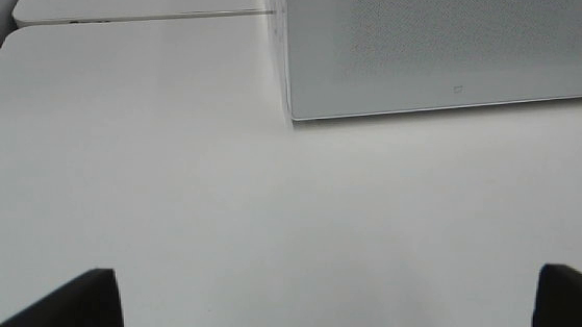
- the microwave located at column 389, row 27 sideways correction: 5.6 centimeters right
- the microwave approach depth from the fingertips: 35.9 centimeters
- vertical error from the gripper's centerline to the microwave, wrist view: 3.0 centimeters up
